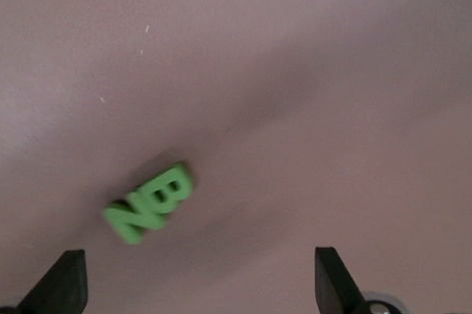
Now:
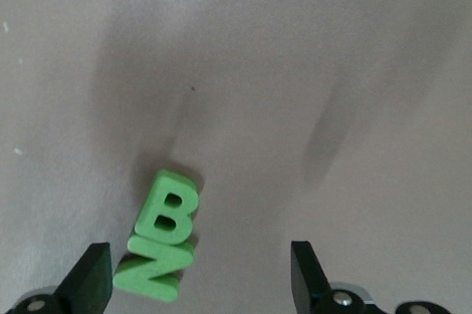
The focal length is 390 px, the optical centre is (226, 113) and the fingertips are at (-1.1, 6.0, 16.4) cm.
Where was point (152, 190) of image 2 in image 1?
[163, 173]
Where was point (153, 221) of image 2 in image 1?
[152, 191]
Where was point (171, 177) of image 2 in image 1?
[181, 170]
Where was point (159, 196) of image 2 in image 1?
[165, 178]
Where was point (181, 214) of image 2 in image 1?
[172, 197]
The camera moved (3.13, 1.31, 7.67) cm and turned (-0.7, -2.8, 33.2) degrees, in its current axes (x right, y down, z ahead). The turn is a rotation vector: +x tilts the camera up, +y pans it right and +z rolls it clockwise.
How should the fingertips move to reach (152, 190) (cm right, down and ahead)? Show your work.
Match in image 1: (163, 173)
Lens distortion: small
With the camera's turn undone = (163, 173) rotated by (0.7, 2.8, -33.2) degrees = (223, 187)
Disparity in x = 223 - 152 = 71 px
Pixels from centre = 223 - 226 = -3 px
Depth = (focal length * move right - pixels from centre * move ahead) / disparity = (390 * 3.13 - (-3) * 7.67) / 71 = (1220.7 - (-23.01)) / 71 = 1243.71 / 71 = 17.5 cm
Right of the camera = (x - centre x) * depth / focal length = (152 - 226) * 17.5 / 390 = -3.3 cm
Down from the camera = (y - centre y) * depth / focal length = (190 - 113) * 17.5 / 390 = 3.5 cm
Offset = (right, down, depth) - fingertips = (-3.3, 3.5, 17.5) - (-1.1, 6.0, 16.4) = (-2.2, -2.5, 1.1) cm
Is that point where the fingertips would close? no
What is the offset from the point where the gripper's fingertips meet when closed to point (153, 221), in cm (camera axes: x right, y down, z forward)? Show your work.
Match in image 1: (152, 191)
Lens distortion: small
With the camera's turn undone = (152, 191) rotated by (0.7, 2.8, -33.2) degrees = (224, 208)
Disparity in x = 224 - 153 = 71 px
Pixels from centre = 224 - 226 = -2 px
Depth = (focal length * move right - pixels from centre * move ahead) / disparity = (390 * 3.13 - (-2) * 7.67) / 71 = (1220.7 - (-15.34)) / 71 = 1236.04 / 71 = 17.4 cm
Right of the camera = (x - centre x) * depth / focal length = (153 - 226) * 17.4 / 390 = -3.3 cm
Down from the camera = (y - centre y) * depth / focal length = (221 - 113) * 17.4 / 390 = 4.8 cm
Offset = (right, down, depth) - fingertips = (-3.3, 4.8, 17.4) - (-1.1, 6.0, 16.4) = (-2.2, -1.2, 1.0) cm
Is that point where the fingertips would close? maybe
